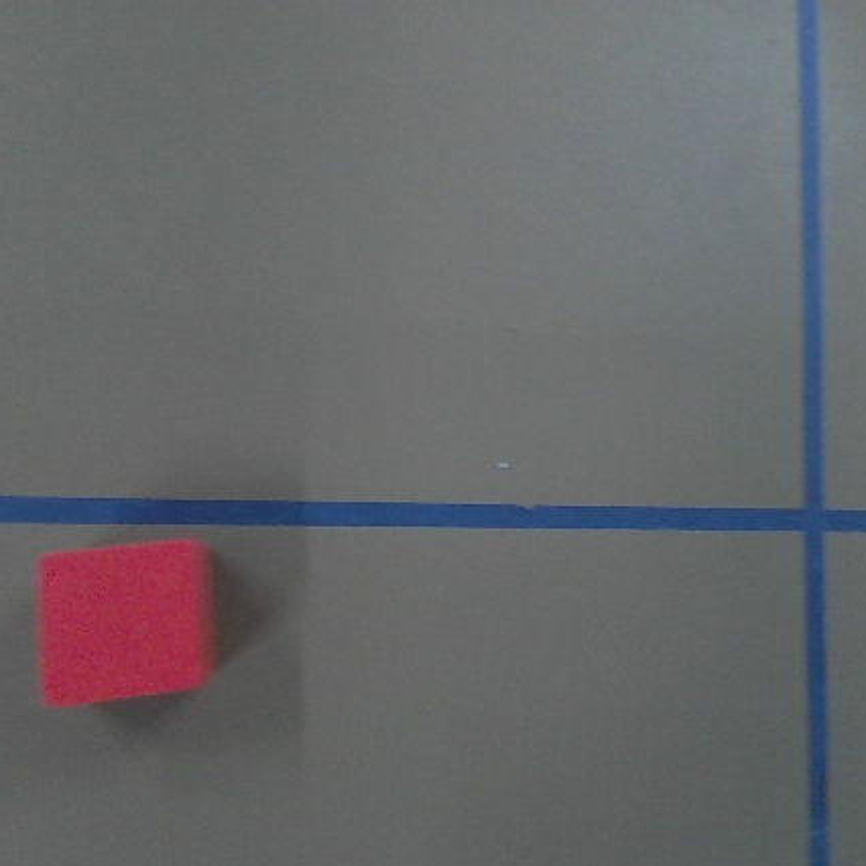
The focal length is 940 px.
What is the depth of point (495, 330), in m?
0.409
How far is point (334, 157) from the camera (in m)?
0.404
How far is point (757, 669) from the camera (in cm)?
41.6
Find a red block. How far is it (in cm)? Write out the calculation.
Pixel: (125, 610)
Endpoints: (121, 545), (130, 696)
Size in the image = sqrt((130 - 121)**2 + (696 - 545)**2) = 151 px
Real size ~ 5.2 cm
Depth = focal length * real size / size in the image = 940 * 5.2 / 151 = 32.4 cm
